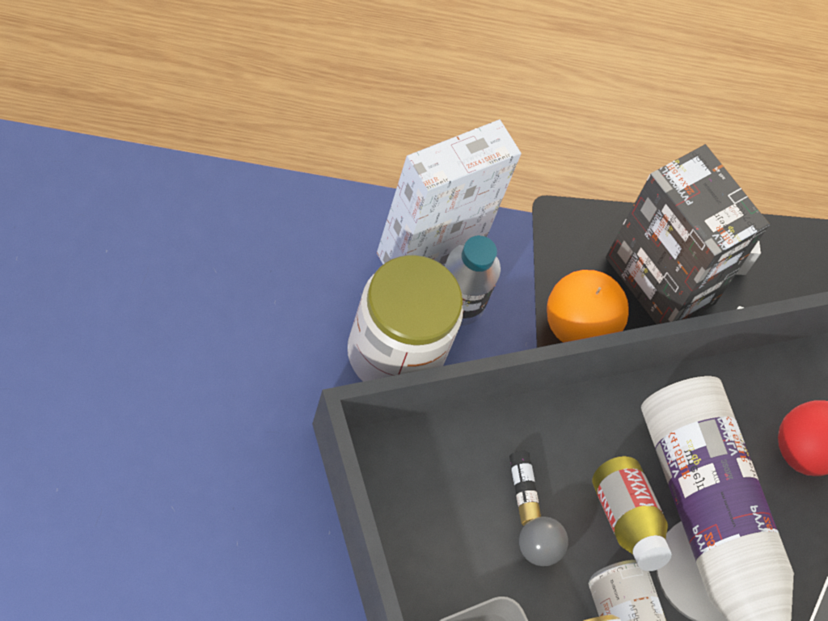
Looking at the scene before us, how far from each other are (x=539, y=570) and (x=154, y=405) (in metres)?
0.37

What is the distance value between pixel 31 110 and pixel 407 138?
0.51 metres

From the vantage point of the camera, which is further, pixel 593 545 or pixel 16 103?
pixel 16 103

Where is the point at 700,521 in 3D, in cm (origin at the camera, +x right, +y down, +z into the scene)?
(24.9, 18.3, 162.5)

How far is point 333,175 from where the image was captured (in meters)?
2.54

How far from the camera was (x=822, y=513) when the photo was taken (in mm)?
1717

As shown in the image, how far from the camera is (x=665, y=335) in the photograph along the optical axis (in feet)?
5.54

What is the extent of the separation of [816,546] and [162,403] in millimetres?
604

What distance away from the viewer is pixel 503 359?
165.2cm

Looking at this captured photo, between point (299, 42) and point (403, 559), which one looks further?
point (299, 42)

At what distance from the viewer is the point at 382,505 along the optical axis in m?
1.65

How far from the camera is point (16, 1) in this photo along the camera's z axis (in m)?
2.58

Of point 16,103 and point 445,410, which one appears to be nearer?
point 445,410

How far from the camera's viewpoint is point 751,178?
8.701 feet

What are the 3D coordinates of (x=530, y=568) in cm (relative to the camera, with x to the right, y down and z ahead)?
(10.2, 22.7, 164.5)

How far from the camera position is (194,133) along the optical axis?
253.4 centimetres

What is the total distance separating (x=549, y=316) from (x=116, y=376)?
39.8 cm
